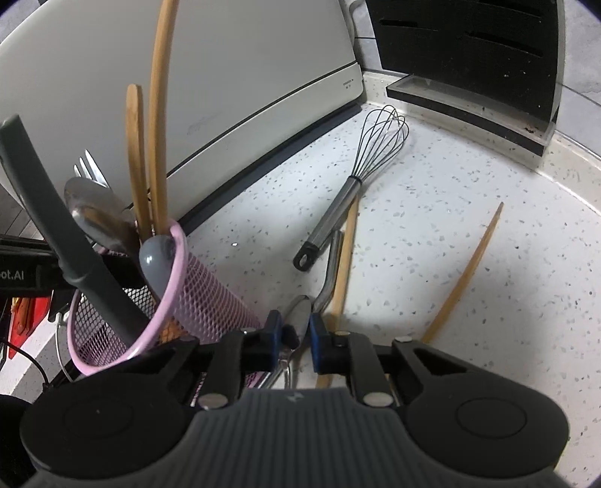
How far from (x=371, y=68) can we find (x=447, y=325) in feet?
1.00

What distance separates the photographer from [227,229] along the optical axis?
26.4cm

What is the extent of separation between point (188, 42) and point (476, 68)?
0.23 metres

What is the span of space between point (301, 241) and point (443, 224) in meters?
0.11

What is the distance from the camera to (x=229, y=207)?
0.28 metres

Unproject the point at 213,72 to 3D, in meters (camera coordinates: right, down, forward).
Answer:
(-0.074, -0.159, 0.202)

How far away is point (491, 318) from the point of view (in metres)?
0.14

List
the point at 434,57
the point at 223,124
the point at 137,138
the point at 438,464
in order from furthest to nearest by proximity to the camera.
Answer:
the point at 223,124 → the point at 434,57 → the point at 137,138 → the point at 438,464

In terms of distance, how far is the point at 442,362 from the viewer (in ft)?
0.23

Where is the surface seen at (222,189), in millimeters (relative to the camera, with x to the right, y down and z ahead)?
(-79, -67, 282)

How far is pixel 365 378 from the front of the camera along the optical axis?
6.6 cm

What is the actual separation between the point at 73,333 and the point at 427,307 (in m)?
0.21

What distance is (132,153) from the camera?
9.6 cm

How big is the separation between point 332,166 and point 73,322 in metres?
0.25

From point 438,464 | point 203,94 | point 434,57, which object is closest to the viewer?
point 438,464

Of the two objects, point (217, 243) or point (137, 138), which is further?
point (217, 243)

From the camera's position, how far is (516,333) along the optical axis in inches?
5.04

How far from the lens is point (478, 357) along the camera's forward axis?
0.432 feet

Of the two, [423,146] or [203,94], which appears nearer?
[203,94]

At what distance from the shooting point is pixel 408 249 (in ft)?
0.62

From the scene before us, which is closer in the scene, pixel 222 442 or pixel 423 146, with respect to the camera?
pixel 222 442

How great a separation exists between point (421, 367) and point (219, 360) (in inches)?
2.24

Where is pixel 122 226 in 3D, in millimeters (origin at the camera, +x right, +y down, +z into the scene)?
(-82, -12, 113)
